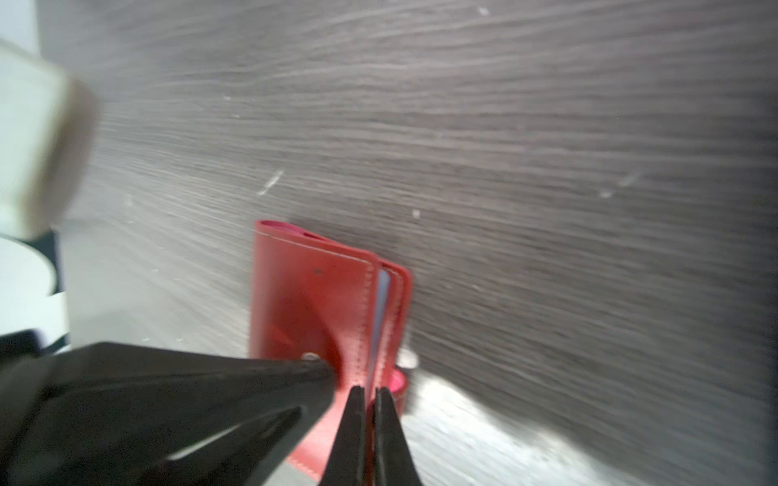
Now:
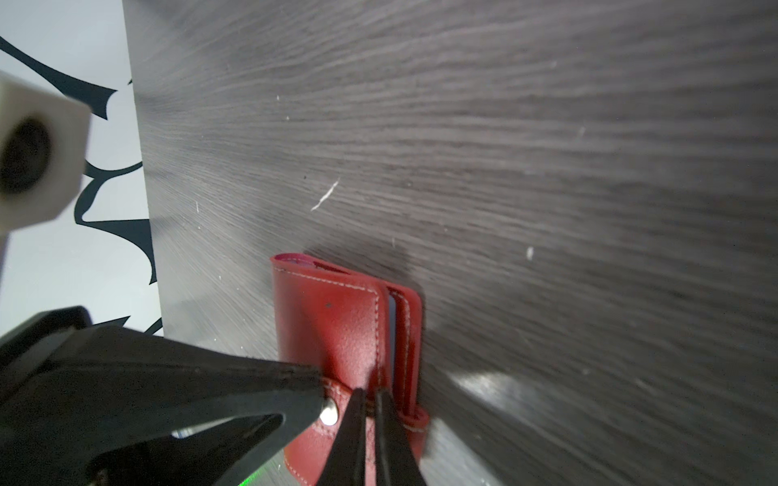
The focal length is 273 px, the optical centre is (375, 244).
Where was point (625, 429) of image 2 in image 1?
[471, 320]
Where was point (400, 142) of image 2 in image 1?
[332, 139]
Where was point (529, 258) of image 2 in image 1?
[417, 218]
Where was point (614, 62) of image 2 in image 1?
[453, 97]
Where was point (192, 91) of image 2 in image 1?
[128, 83]
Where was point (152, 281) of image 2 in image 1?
[56, 291]
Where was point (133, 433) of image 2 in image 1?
moved
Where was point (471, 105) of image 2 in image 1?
[379, 115]
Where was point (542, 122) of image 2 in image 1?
[420, 129]
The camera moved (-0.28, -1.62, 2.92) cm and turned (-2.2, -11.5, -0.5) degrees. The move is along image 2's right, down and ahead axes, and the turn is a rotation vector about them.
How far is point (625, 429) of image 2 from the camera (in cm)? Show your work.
Match in image 1: (471, 320)
Lens distortion: small, but non-square pixels can throw off triangulation
Estimated depth ≈ 6.0 cm
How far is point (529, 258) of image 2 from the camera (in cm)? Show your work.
Match in image 1: (417, 218)
Lens distortion: small
With the camera's turn undone = (417, 218) rotated by (2.2, 11.5, 0.5) degrees = (476, 206)
Disparity in x = 476 - 529 = -53 px
Pixels from centre = 476 - 375 = 101 px
Depth = (focal length · move right - pixels from centre · move ahead) / disparity = (273 · (-0.28) - 101 · 2.92) / (-53) = (-76.44 - 294.92) / (-53) = -371.36 / (-53) = 7.0 cm
